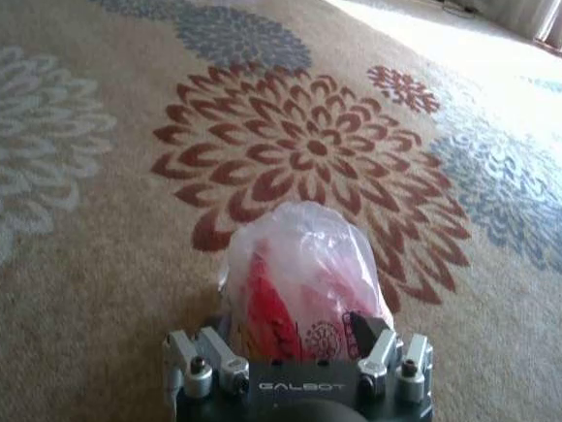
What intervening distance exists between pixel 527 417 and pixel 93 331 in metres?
0.45

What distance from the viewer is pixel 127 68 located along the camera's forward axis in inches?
23.72

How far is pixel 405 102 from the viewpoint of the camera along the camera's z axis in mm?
823

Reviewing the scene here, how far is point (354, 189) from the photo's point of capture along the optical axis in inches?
20.72

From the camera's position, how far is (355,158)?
59.0cm

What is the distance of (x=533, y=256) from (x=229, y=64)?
2.127ft

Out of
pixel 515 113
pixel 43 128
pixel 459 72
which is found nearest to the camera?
pixel 43 128

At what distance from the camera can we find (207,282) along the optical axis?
35.2 cm

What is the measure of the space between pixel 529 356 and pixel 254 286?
1.275 ft

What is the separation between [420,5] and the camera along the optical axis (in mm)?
1745

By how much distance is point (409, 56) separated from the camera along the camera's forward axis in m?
1.08

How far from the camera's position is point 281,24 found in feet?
3.22

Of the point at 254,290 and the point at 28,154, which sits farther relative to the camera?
the point at 28,154

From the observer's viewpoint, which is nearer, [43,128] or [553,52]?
[43,128]

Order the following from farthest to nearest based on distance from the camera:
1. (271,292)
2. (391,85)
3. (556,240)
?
(391,85) → (556,240) → (271,292)

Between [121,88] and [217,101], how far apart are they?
0.17 meters

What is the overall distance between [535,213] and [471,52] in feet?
3.01

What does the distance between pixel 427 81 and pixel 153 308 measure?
94.7cm

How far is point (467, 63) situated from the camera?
1213 millimetres

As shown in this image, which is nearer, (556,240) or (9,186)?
(9,186)

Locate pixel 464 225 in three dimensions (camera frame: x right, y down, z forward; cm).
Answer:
(31.2, 1.9, 53.8)

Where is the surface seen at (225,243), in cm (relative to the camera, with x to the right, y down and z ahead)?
(-7.0, 3.0, 39.3)

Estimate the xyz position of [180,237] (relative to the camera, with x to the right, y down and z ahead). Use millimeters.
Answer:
(-123, 24, 382)
